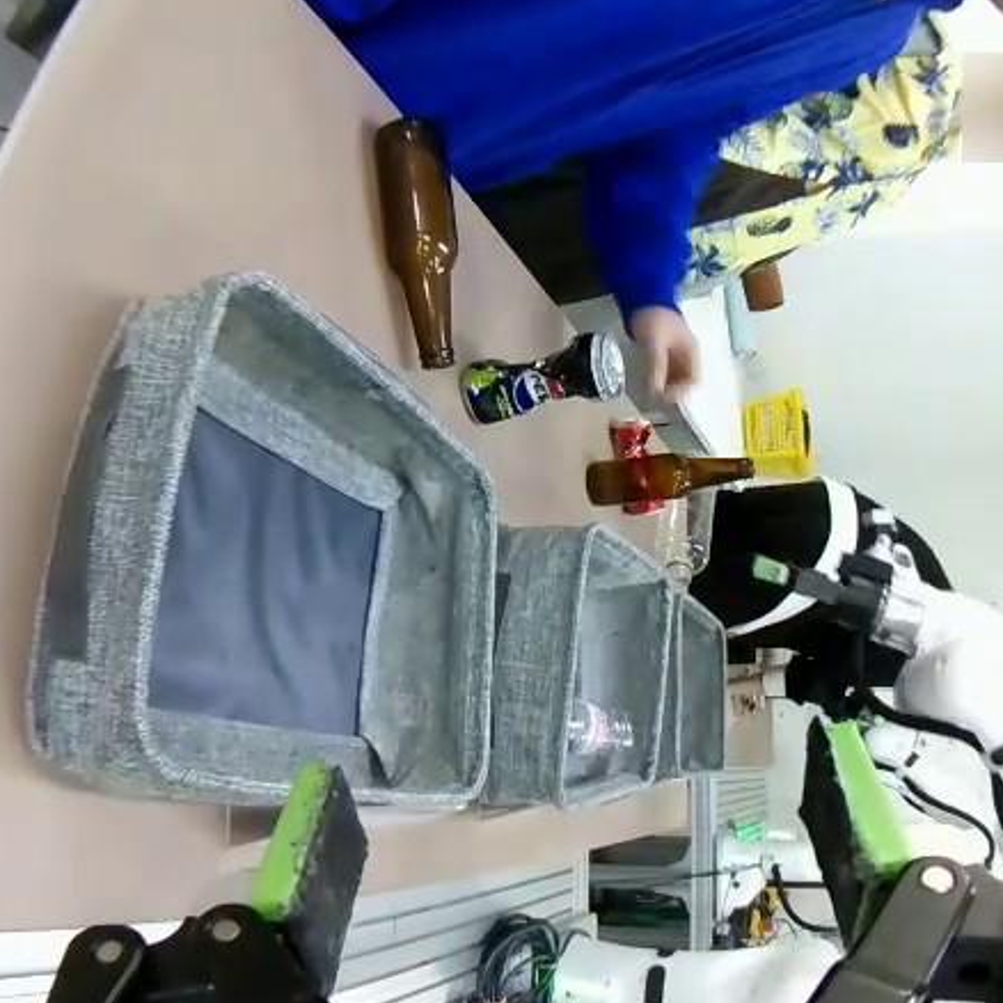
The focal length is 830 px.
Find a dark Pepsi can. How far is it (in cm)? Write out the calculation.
Location: (546, 383)
Edges: (461, 395), (624, 360)
Span in the image = √((624 - 461)² + (395 - 360)²) = 167 px
Actual span ≈ 13.9 cm
Distance from the camera = focal length · actual span / span in the image = 830 · 13.9 / 167 = 69.1 cm
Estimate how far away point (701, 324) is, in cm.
169.2
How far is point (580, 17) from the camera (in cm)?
54.2
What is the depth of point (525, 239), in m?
1.25
